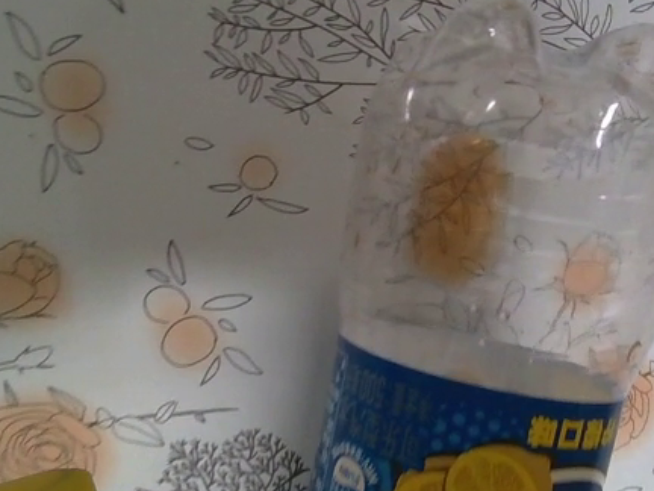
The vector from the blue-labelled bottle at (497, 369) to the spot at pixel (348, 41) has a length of 87 millimeters.
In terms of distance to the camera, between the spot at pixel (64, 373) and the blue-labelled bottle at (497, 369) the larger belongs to the spot at pixel (64, 373).
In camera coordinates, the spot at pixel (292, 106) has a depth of 140 millimeters.
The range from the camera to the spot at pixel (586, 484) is 94 millimeters.
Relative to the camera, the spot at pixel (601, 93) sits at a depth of 151 millimeters.
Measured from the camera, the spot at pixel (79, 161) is 135 millimeters away.
